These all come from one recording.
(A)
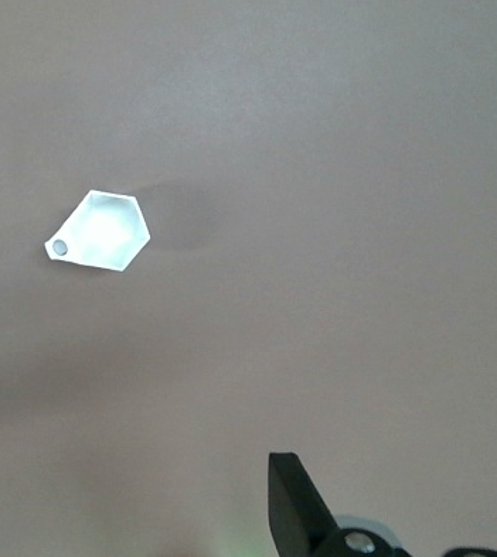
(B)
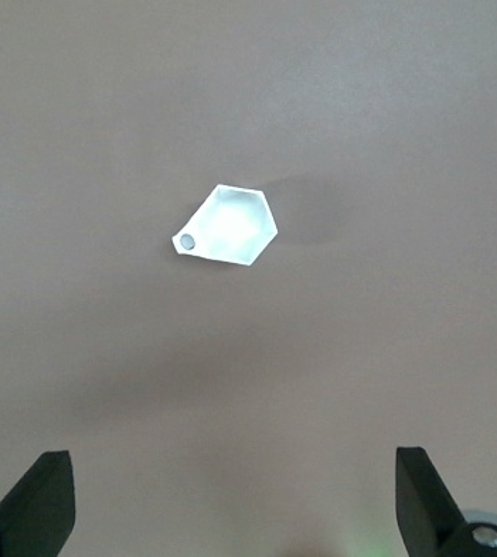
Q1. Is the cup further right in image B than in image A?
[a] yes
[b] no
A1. [a] yes

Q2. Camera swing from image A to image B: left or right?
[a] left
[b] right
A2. [a] left

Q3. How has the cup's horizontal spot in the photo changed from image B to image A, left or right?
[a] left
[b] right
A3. [a] left

